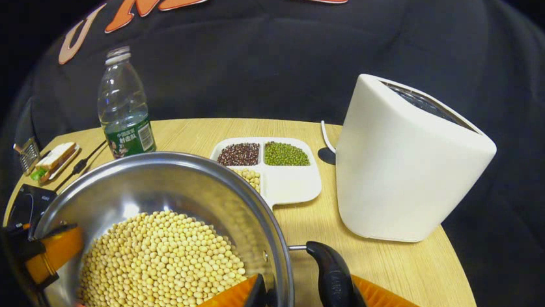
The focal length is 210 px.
Estimate depth: pixel (190, 207). I need it in m. Format: JSON
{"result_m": 0.20}
Is pixel (433, 282) further back in the scene than pixel (387, 51)? Format: JSON
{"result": false}
Depth of pixel (188, 193) from the viewer (m)? Format: JSON
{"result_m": 0.20}
How far does pixel (433, 77) lie from the point of view of this shot (m)? Format: JSON
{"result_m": 0.41}
Quick one: depth of pixel (319, 113) (m)? Format: JSON
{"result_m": 0.53}
Not the pixel distance, the real one: how far is pixel (387, 51) from pixel (433, 282) (m)? Format: JSON
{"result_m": 0.54}
Depth reading at pixel (467, 203) (m)? Format: JSON
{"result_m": 0.40}
